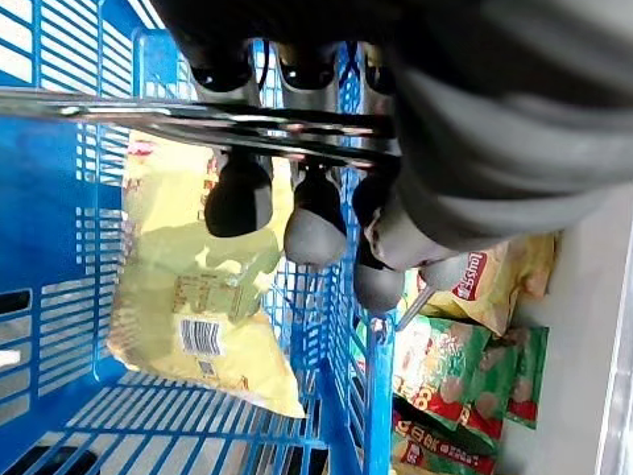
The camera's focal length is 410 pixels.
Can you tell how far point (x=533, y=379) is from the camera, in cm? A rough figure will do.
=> 63
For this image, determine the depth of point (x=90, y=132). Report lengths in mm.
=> 329
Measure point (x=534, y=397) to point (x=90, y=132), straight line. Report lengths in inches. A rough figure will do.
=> 27
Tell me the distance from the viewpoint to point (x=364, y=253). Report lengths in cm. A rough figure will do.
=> 12
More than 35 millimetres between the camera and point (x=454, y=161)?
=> Yes.
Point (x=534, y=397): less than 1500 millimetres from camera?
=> Yes.
